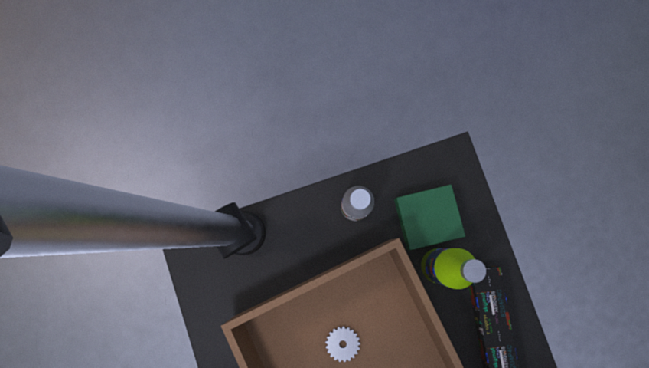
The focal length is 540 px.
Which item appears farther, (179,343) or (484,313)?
(179,343)

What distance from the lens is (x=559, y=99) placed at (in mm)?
1595

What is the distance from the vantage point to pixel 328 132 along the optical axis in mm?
1585

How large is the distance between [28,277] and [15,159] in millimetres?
344

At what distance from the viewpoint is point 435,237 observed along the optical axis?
913mm

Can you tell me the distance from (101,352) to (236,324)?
2.922ft

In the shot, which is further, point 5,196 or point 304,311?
point 304,311

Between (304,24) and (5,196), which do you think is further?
(304,24)

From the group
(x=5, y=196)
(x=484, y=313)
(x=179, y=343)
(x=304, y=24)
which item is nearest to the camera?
(x=5, y=196)

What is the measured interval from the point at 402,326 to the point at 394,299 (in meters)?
0.048

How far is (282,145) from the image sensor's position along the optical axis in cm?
158.0

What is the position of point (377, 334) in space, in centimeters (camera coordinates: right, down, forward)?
(9.1, 25.7, 92.6)

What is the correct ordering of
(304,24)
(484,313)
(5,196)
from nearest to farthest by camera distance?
(5,196) → (484,313) → (304,24)

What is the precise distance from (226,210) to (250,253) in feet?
0.523

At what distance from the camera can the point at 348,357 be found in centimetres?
91.2

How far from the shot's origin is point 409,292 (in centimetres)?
92.4

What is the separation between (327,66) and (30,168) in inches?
35.99

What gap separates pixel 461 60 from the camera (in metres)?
1.610

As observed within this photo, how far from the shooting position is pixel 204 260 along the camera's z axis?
3.098 ft

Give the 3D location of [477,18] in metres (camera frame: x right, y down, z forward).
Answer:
(0.459, -0.498, 1.626)

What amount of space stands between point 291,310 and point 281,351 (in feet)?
0.234

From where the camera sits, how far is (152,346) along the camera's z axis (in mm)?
1512

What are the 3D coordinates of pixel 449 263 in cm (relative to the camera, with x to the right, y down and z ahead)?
(18.0, 11.4, 77.8)
